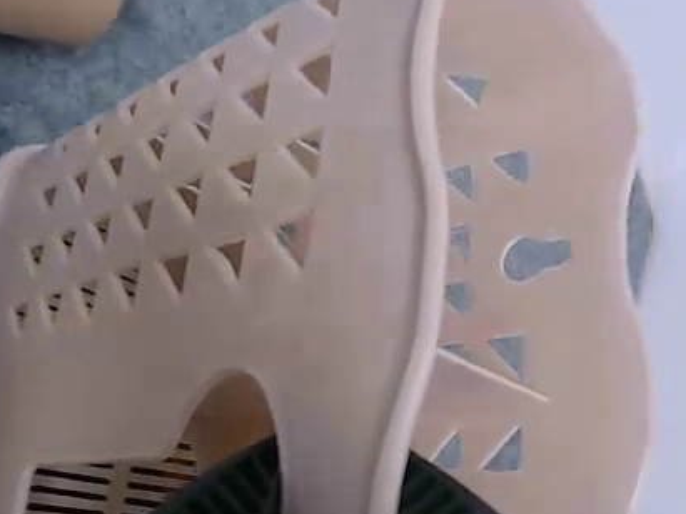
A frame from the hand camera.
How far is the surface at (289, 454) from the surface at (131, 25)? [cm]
around 20.9 cm

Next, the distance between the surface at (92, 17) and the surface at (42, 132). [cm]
around 4.0 cm

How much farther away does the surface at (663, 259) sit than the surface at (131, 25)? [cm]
around 31.5 cm

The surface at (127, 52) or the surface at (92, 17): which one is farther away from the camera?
the surface at (127, 52)

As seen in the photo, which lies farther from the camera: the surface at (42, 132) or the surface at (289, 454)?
the surface at (42, 132)

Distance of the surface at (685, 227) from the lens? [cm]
around 59.1 cm

